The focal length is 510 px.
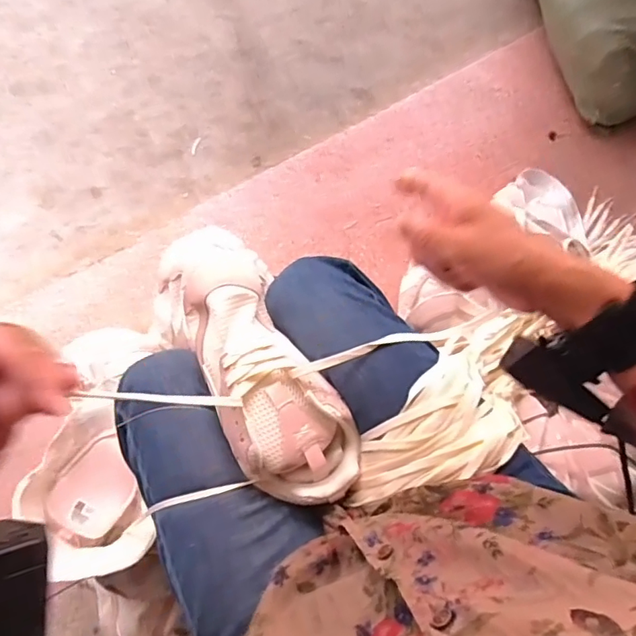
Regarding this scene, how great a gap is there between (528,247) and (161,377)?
0.336m

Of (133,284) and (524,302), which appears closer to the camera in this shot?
(524,302)

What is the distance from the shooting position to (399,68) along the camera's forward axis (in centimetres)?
108.6

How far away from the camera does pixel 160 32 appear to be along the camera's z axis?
120.0 centimetres

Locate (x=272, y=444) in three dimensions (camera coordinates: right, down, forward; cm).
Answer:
(-3.8, 10.7, 43.5)

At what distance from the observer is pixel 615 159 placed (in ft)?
3.335

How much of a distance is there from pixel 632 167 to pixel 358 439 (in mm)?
1018

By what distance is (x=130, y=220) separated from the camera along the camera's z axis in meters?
1.019

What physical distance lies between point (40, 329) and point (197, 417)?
61.9 cm

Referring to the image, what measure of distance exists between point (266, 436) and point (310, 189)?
69.1 cm

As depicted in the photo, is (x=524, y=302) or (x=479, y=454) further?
(x=479, y=454)

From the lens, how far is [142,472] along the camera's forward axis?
1.561ft

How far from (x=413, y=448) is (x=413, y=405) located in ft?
0.119

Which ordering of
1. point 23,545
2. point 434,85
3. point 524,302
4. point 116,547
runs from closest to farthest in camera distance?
point 23,545 → point 524,302 → point 116,547 → point 434,85

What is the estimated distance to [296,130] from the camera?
41.58 inches

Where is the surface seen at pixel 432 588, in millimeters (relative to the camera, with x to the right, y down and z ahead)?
(66, 156, 295)

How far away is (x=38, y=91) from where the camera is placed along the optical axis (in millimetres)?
1141

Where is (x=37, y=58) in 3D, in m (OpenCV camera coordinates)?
(-0.635, -0.588, 1.160)

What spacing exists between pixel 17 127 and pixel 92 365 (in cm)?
77.7

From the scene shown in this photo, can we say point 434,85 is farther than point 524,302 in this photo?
Yes

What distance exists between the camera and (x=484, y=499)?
0.383 metres

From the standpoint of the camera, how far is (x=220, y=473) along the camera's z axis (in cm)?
44.3

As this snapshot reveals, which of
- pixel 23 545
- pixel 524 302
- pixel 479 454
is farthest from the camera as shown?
pixel 479 454
